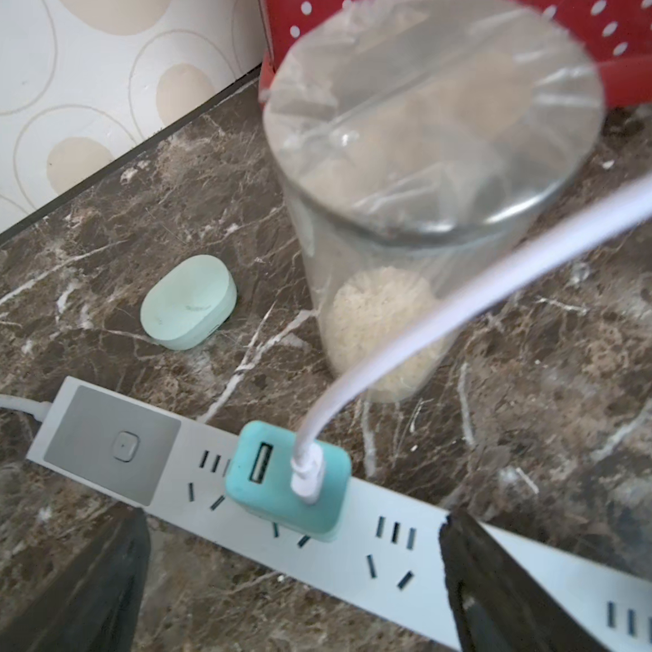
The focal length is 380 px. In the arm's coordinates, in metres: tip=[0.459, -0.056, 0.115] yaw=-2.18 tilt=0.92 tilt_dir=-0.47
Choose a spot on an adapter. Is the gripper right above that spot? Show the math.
Adapter: pixel (281, 480)
Where the gripper would land: (309, 523)
Offset right in the picture ≈ -0.009 m
Offset up in the picture ≈ 0.012 m
Picture right, in the arm's axes = (cos(yaw), sin(yaw)) = (cos(-2.18), sin(-2.18)) = (-0.572, -0.820)
Picture up, in the arm's axes = (-sin(yaw), cos(yaw)) = (0.820, -0.572)
Move = offset right × picture right + offset up × picture up = -0.009 × (-0.572, -0.820) + 0.012 × (0.820, -0.572) = (0.015, 0.001) m
Goal = tip + move = (0.459, -0.056) + (0.015, 0.001) = (0.474, -0.055) m
Distance to move = √(0.015² + 0.001²) = 0.015 m
Lined up (within 0.02 m)? 0.015 < 0.02, so yes
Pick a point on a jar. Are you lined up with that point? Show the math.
Jar: pixel (399, 214)
Where the gripper would land: (309, 523)
Offset right in the picture ≈ 0.028 m
Offset up in the picture ≈ 0.050 m
Picture right, in the arm's axes = (cos(yaw), sin(yaw)) = (cos(-2.18), sin(-2.18)) = (-0.572, -0.820)
Picture up, in the arm's axes = (-sin(yaw), cos(yaw)) = (0.820, -0.572)
Move = offset right × picture right + offset up × picture up = 0.028 × (-0.572, -0.820) + 0.050 × (0.820, -0.572) = (0.025, -0.052) m
Goal = tip + move = (0.459, -0.056) + (0.025, -0.052) = (0.484, -0.108) m
Distance to move = √(0.025² + (-0.052)²) = 0.058 m
Lined up (within 0.02 m)? 0.058 ≥ 0.02, so no
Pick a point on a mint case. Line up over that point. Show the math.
Mint case: pixel (189, 301)
Where the gripper would land: (309, 523)
Offset right in the picture ≈ -0.076 m
Offset up in the picture ≈ 0.107 m
Picture right, in the arm's axes = (cos(yaw), sin(yaw)) = (cos(-2.18), sin(-2.18)) = (-0.572, -0.820)
Picture up, in the arm's axes = (-sin(yaw), cos(yaw)) = (0.820, -0.572)
Move = offset right × picture right + offset up × picture up = -0.076 × (-0.572, -0.820) + 0.107 × (0.820, -0.572) = (0.131, 0.001) m
Goal = tip + move = (0.459, -0.056) + (0.131, 0.001) = (0.590, -0.055) m
Distance to move = √(0.131² + 0.001²) = 0.131 m
Lined up before the move (within 0.02 m)? 0.131 ≥ 0.02, so no
